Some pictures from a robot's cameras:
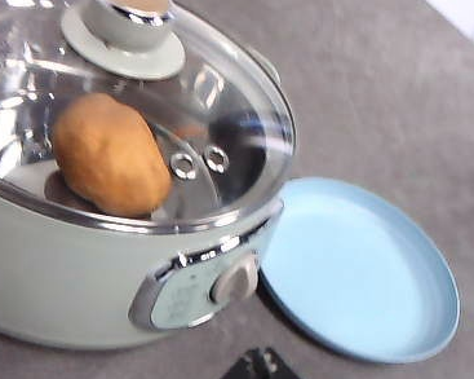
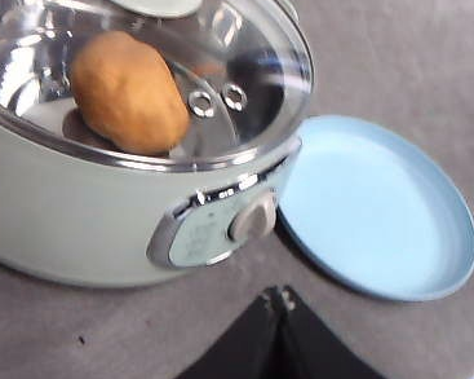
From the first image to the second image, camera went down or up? Down.
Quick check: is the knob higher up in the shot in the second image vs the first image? Yes.
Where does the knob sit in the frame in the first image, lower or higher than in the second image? Lower.
